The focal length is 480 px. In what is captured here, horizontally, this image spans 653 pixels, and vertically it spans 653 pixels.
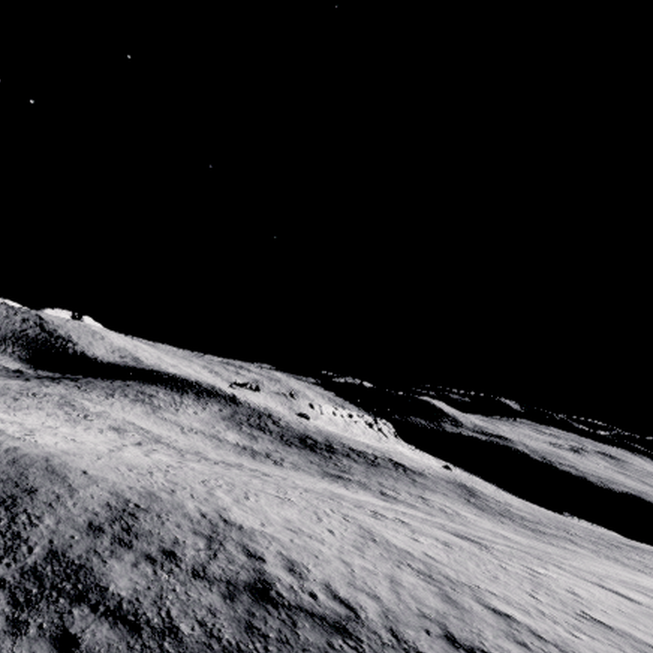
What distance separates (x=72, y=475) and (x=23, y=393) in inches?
1412

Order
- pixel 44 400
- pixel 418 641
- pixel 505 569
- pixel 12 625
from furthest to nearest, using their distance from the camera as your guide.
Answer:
pixel 44 400
pixel 505 569
pixel 418 641
pixel 12 625

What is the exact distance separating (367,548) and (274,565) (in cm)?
445

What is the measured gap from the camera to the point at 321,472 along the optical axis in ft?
171

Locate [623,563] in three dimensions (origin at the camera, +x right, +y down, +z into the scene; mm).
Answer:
(26875, 21926, 44288)

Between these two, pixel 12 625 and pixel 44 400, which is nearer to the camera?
pixel 12 625

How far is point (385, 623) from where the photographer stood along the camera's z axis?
33.8 feet

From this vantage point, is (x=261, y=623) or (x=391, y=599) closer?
(x=261, y=623)

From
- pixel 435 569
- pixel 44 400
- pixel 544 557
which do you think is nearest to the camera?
pixel 435 569

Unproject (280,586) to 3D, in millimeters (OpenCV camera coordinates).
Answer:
(-1050, 5924, 10610)

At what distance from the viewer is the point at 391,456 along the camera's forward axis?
7296 centimetres

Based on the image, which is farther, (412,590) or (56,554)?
(412,590)

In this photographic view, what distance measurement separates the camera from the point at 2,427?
17.5 metres

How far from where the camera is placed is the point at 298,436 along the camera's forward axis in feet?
233

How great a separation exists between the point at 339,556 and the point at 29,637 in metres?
8.06

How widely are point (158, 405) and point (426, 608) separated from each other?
195 ft

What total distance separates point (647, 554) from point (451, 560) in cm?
4949

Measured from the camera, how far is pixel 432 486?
59.4 meters

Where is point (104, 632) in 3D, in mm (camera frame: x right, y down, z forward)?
(-3671, 5097, 7624)

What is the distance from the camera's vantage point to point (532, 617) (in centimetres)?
1300

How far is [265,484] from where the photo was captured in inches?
903

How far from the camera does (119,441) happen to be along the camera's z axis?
32.4 meters

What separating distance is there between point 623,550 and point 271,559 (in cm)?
5431
